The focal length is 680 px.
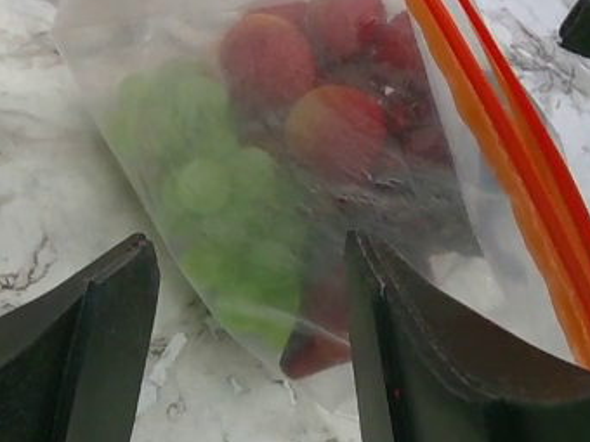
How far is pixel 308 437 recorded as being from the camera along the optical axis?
29.8cm

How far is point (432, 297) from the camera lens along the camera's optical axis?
0.342 ft

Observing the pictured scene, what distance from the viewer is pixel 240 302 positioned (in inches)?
9.32

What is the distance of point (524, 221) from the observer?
0.146 m

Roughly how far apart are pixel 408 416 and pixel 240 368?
0.680ft

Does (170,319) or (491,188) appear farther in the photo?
(170,319)

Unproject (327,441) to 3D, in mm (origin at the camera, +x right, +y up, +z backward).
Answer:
(14, -95, -305)

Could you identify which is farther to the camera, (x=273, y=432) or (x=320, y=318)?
(x=273, y=432)

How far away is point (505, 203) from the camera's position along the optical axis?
0.490 ft

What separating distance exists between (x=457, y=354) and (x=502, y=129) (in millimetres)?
65

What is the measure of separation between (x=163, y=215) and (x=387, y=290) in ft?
0.502

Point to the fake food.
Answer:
(276, 118)

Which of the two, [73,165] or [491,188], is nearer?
[491,188]

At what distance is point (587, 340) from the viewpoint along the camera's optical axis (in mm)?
151

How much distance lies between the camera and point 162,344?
26.6 centimetres

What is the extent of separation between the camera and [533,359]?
0.263ft

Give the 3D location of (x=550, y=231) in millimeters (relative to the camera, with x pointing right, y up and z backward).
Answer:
(53, -2, -141)

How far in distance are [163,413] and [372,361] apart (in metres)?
0.167
